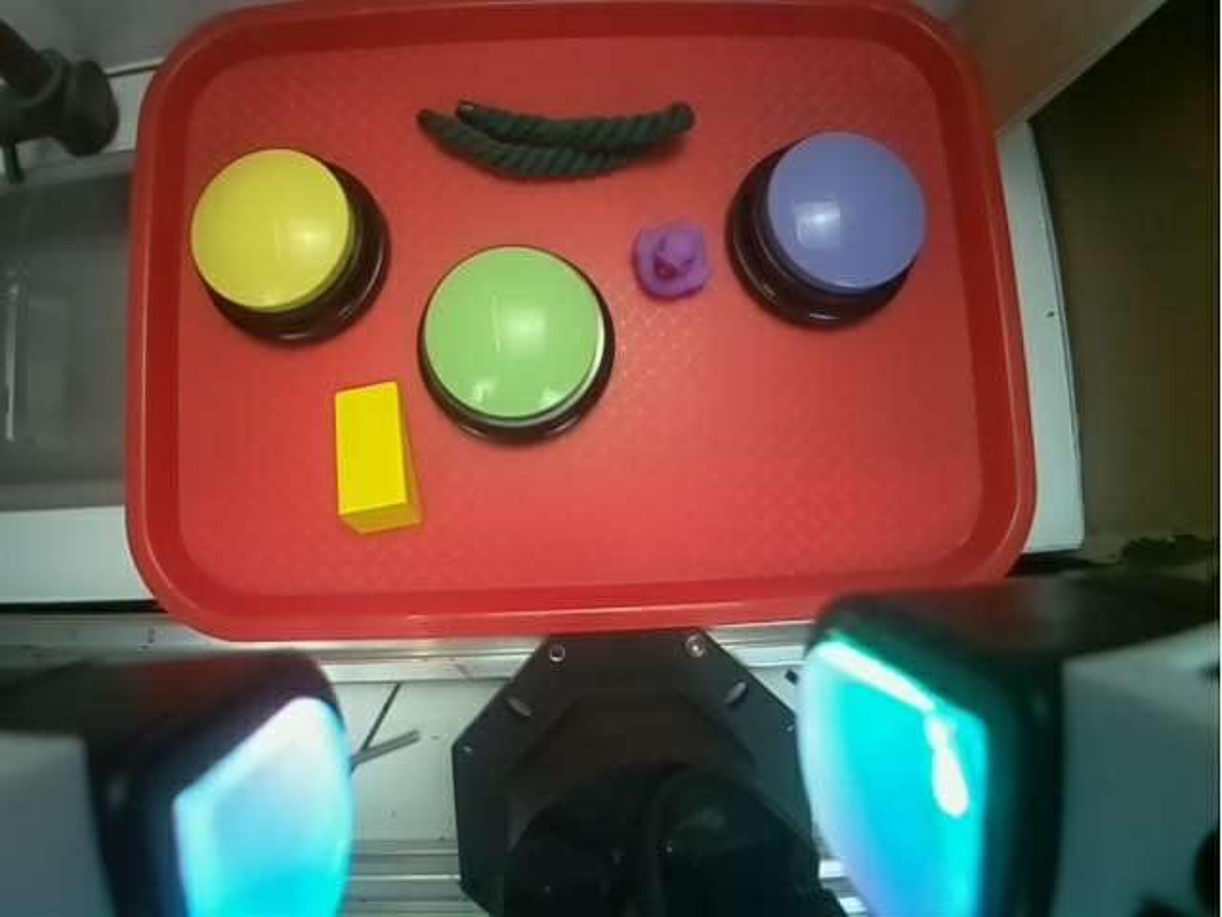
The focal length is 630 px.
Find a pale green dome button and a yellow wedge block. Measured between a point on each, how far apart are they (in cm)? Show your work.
Pale green dome button: at (518, 339), depth ≈ 25.7 cm
Yellow wedge block: at (377, 455), depth ≈ 26.6 cm
Gap across the image ≈ 7.7 cm
Depth gap = 26.6 − 25.7 = 0.9 cm
Total distance = √(gap across the image² + depth gap²) = √(7.7² + 0.9²) = 7.8 cm
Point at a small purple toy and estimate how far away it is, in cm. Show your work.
Position in the image: (671, 258)
Edge pixels: (664, 225), (678, 296)
Span in pixels = √((678 − 664)² + (296 − 225)²) = 72 px
Physical span ≈ 3.1 cm
Depth = focal length × physical span ÷ span in pixels = 630 × 3.1 ÷ 72 = 27.1 cm
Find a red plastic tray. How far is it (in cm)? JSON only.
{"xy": [573, 572], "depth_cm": 27.9}
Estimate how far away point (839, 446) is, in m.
0.29
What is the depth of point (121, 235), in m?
0.29
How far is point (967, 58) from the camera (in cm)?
28.6
